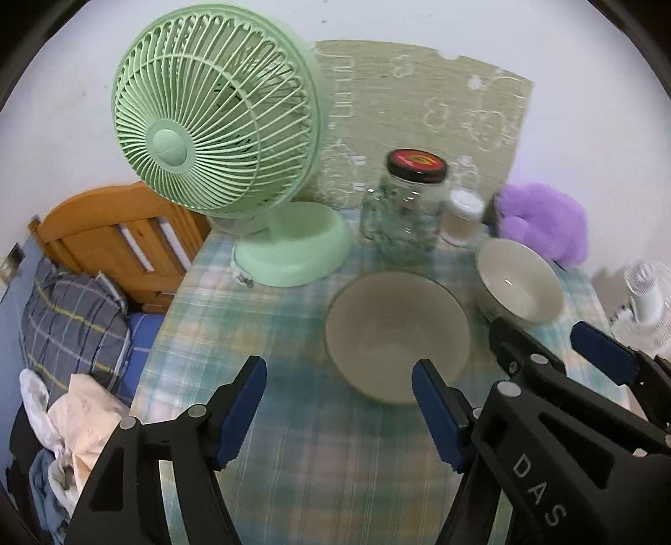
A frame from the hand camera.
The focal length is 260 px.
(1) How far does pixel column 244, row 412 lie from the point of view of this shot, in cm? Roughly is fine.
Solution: 9 centimetres
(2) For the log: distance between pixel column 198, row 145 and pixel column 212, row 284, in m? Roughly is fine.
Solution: 0.22 metres
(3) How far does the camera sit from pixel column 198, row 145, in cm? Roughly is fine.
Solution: 14 centimetres
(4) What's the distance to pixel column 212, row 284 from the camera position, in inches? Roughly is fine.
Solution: 13 inches
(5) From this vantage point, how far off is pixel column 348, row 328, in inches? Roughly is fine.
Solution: 9 inches
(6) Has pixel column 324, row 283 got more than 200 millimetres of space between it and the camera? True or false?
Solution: true
